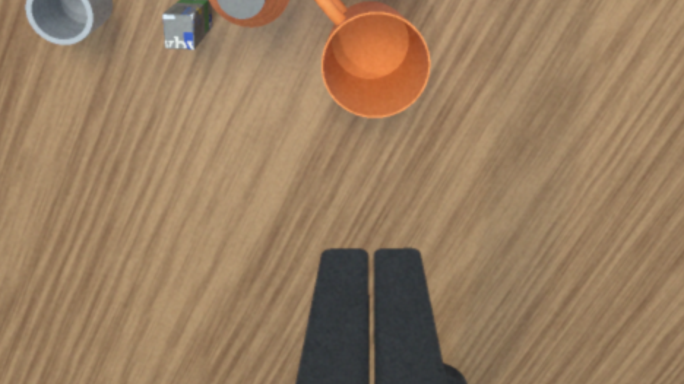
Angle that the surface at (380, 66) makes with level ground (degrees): 1
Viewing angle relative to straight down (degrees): 27
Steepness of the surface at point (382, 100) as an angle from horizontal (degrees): 85
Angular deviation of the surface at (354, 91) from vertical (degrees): 5
